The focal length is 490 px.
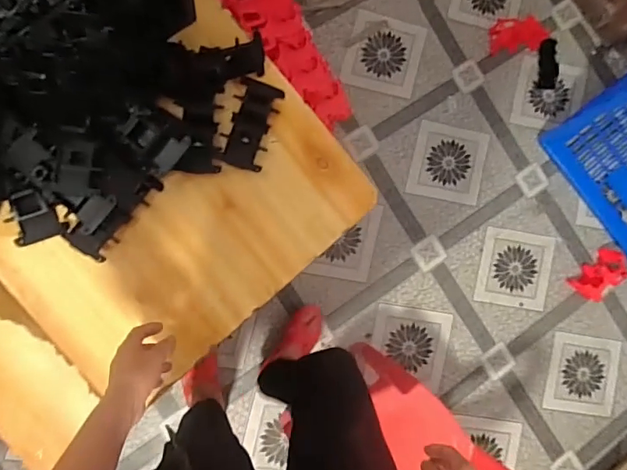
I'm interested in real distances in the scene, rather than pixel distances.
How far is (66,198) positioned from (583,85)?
148.0cm

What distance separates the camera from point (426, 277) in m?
1.363

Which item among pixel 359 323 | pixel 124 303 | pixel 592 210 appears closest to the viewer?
pixel 124 303

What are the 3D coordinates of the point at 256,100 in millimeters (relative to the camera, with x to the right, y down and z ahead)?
(-87, -205, 740)

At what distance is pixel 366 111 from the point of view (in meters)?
1.379

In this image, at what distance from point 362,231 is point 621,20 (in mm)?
956

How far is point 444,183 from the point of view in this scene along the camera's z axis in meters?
1.391

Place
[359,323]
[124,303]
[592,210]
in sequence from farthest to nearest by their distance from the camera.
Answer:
[592,210]
[359,323]
[124,303]

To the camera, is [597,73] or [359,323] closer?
[359,323]

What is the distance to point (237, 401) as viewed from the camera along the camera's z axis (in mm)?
1233

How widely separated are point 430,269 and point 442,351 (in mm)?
227

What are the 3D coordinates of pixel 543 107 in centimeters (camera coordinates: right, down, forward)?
(68.8, -38.2, 145.8)

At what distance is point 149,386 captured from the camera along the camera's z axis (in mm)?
527

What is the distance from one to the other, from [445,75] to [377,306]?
0.682 meters

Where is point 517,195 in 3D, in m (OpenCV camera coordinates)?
(0.600, -0.117, 1.439)

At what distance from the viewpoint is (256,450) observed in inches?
48.01

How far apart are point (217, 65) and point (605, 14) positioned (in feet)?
4.210

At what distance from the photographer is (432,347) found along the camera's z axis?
1343 millimetres

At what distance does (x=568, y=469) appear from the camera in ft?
4.529

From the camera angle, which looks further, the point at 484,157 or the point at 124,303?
the point at 484,157

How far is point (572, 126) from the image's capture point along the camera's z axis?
4.864ft

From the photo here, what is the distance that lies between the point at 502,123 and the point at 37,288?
50.27 inches

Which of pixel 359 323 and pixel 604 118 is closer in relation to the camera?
pixel 359 323
